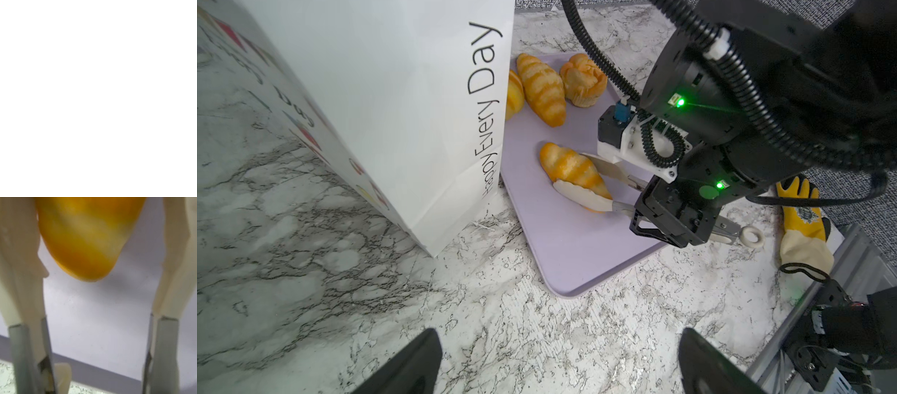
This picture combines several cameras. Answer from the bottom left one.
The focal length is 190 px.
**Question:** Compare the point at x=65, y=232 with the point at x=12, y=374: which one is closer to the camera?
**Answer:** The point at x=65, y=232

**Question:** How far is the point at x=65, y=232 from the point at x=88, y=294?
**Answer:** 2.0 inches

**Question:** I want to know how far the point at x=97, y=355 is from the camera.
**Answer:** 6.2 inches

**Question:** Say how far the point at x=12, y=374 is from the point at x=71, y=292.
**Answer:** 3.6 inches

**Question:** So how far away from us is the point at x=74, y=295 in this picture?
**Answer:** 5.1 inches

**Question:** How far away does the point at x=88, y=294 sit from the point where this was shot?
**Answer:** 5.1 inches

